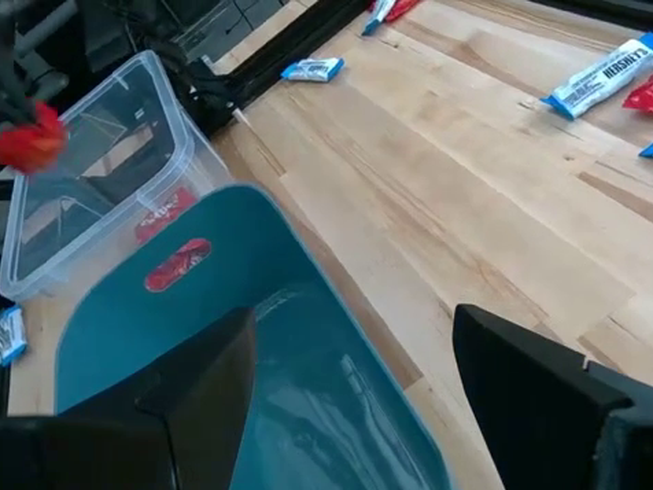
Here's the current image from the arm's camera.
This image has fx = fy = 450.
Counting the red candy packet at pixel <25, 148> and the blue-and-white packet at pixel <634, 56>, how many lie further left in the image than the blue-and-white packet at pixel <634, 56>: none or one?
one
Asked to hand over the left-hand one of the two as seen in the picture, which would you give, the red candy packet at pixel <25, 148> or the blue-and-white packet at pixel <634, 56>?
the red candy packet
